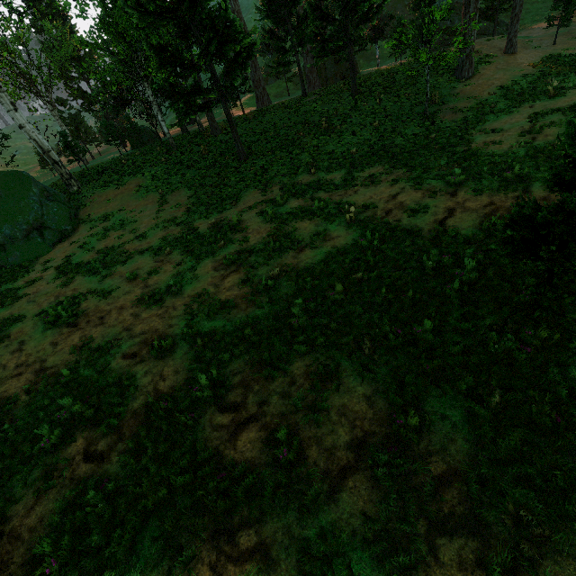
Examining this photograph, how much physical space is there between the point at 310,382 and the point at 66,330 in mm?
9944

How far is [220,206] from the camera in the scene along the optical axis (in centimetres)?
1709

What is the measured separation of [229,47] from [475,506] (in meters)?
20.6

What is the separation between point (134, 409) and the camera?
6.86 meters

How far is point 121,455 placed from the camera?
5832 mm

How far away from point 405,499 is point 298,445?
1.76m

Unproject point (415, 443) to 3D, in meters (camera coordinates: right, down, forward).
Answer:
(2.06, 2.51, 4.65)

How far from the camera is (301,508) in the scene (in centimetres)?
433

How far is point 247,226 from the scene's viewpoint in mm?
13609

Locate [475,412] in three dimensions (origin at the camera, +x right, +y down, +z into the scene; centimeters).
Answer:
(306, 204, 470)

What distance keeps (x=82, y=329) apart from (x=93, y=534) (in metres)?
7.61

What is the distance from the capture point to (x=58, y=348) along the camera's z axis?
9.95 meters

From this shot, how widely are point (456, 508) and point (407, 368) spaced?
230 centimetres

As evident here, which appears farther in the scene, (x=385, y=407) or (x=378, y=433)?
(x=385, y=407)

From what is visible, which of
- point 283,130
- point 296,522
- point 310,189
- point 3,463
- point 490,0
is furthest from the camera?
point 490,0

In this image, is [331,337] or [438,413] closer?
[438,413]

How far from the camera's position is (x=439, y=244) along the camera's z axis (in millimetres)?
8609

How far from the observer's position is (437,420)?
482cm

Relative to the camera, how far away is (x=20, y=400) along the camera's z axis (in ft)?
27.5

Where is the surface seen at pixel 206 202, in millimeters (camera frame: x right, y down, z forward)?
(-5161, -5389, 18250)

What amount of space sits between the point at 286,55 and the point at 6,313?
27.3 meters

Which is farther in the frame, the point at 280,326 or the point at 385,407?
the point at 280,326

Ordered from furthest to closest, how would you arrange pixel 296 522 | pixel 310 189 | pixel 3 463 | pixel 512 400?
1. pixel 310 189
2. pixel 3 463
3. pixel 512 400
4. pixel 296 522
